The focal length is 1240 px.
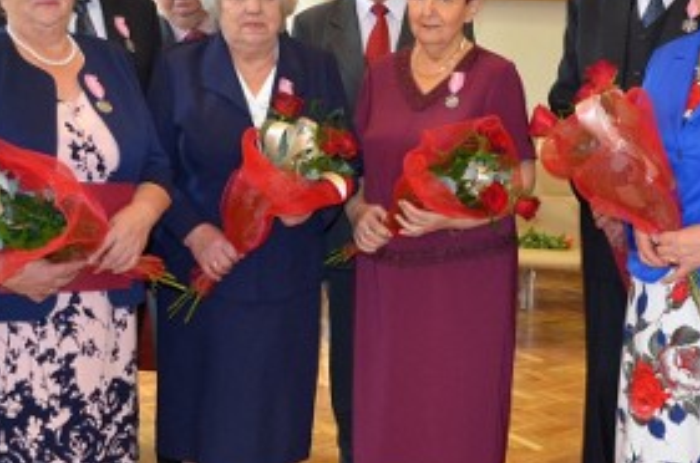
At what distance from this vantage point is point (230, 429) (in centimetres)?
311

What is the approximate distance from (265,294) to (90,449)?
56 cm

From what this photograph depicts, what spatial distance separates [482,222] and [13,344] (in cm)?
110

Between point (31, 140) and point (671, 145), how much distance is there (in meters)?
1.33

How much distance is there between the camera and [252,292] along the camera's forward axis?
3065mm

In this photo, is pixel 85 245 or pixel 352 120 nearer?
pixel 85 245

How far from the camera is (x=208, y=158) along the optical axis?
9.95ft

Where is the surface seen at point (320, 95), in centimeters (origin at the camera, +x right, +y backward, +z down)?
(-7, -312, -34)

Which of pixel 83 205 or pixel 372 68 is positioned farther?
pixel 372 68

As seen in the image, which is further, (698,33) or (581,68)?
(581,68)

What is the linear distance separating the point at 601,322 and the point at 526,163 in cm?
49

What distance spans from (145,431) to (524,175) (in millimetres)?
2429

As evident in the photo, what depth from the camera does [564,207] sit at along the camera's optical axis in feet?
23.8

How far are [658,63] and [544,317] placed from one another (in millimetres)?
4340

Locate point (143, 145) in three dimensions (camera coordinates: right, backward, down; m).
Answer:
(-0.45, -2.78, -0.19)

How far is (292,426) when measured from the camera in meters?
3.18

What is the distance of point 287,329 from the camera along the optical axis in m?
3.11

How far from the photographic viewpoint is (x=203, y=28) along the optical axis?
13.1 feet

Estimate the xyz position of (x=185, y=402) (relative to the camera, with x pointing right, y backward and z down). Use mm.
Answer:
(-410, -3154, 428)

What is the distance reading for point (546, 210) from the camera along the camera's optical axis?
7.24 meters

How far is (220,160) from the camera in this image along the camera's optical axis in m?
3.03
